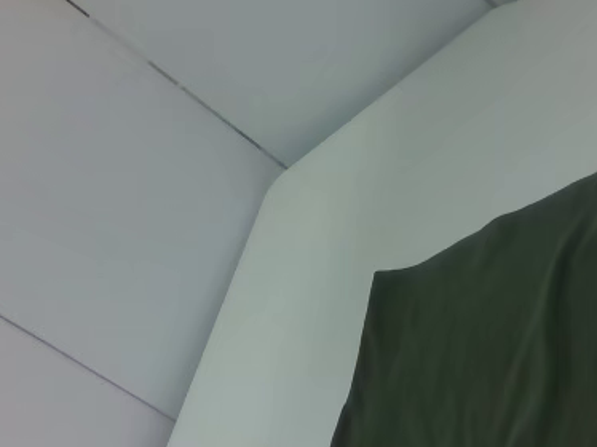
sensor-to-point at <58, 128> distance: 104 cm
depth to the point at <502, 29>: 91 cm
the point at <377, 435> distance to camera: 67 cm
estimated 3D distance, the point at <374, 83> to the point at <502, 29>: 19 cm
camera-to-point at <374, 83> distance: 107 cm
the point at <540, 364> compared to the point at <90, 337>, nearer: The point at <540, 364>
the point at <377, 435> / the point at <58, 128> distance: 55 cm
